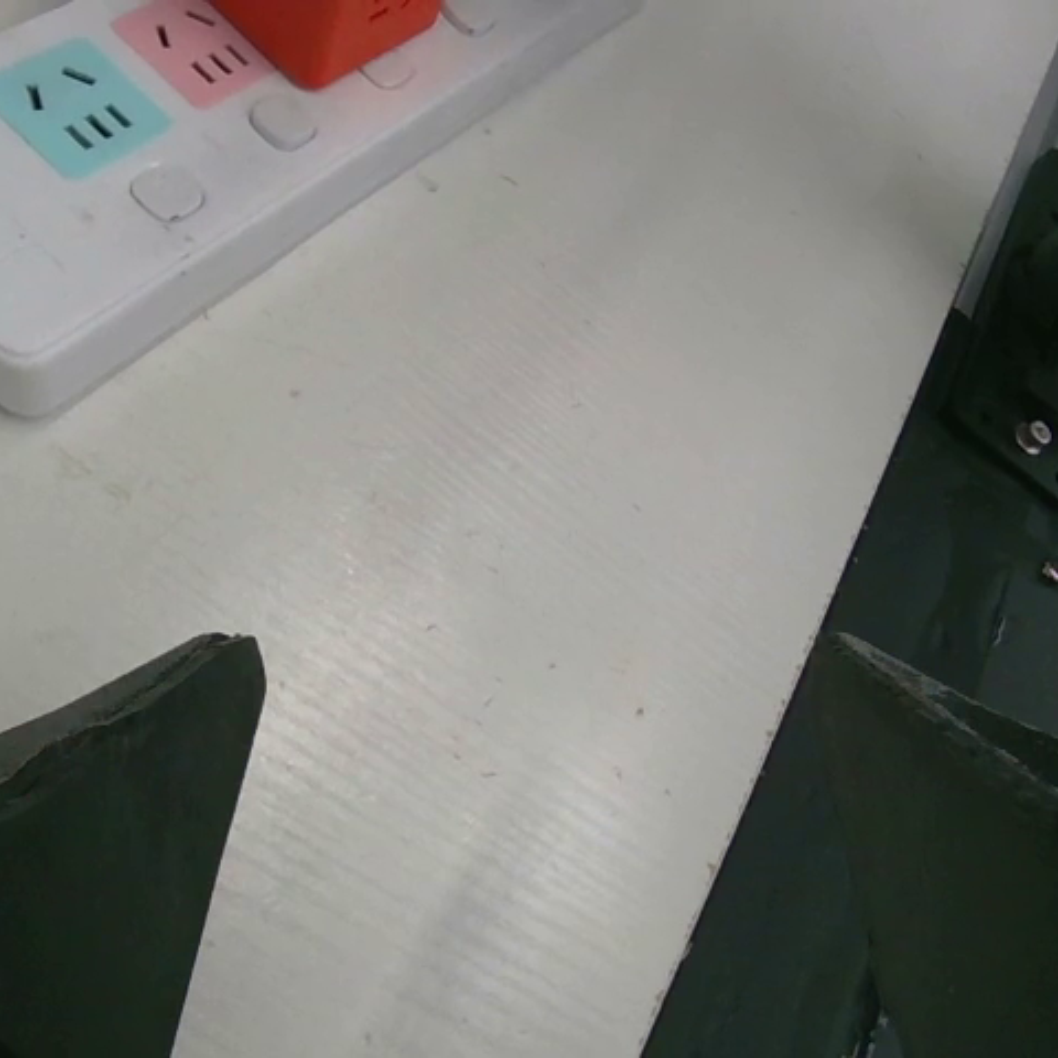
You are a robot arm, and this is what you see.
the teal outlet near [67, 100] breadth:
36 millimetres.
